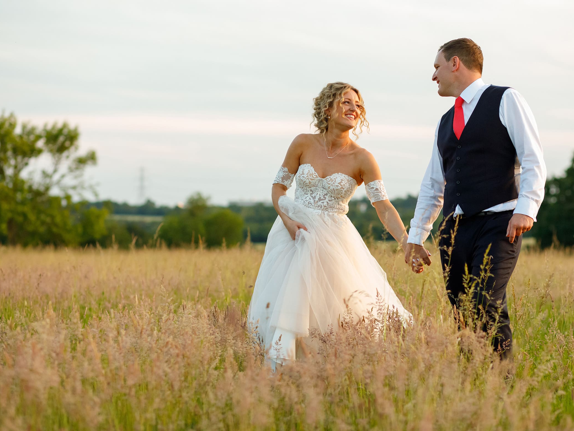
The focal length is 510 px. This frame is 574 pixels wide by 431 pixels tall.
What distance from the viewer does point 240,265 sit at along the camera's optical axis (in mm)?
8106

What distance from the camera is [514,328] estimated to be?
371 cm

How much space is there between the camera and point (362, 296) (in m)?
4.09

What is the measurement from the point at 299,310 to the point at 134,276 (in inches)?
154

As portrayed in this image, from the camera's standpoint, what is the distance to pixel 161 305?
13.9 feet

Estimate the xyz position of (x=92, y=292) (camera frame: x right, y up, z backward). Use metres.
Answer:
(-2.38, -0.95, -6.30)

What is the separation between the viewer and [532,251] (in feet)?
38.3

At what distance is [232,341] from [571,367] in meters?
2.44

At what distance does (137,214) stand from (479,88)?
191 ft

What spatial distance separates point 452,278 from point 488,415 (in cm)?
176

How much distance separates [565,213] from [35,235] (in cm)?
3452

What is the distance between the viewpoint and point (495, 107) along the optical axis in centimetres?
348

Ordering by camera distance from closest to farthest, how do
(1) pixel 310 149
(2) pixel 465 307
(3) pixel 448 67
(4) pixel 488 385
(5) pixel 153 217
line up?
(4) pixel 488 385
(2) pixel 465 307
(3) pixel 448 67
(1) pixel 310 149
(5) pixel 153 217

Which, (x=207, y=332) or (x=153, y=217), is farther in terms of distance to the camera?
(x=153, y=217)

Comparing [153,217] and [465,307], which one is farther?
[153,217]

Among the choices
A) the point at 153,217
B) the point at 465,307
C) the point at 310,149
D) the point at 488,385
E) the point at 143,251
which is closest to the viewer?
the point at 488,385

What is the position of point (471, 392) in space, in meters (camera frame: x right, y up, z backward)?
(0.94, -0.90, -2.57)

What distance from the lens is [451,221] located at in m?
3.70

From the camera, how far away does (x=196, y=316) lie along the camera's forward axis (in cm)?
458

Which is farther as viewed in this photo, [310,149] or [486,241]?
[310,149]

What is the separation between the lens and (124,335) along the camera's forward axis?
3.00 m

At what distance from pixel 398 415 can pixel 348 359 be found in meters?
0.48

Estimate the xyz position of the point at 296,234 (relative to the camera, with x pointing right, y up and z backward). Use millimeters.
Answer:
(79, -158, -4304)
